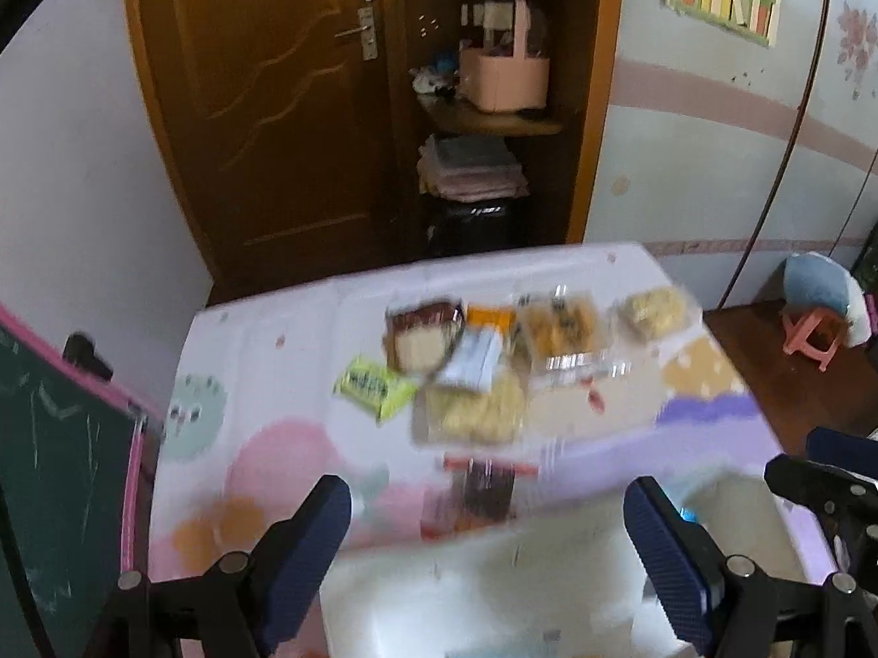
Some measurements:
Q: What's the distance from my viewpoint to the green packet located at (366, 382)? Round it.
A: 0.38 m
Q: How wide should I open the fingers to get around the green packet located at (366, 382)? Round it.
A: 0.04 m
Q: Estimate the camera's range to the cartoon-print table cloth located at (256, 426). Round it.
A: 0.36 m
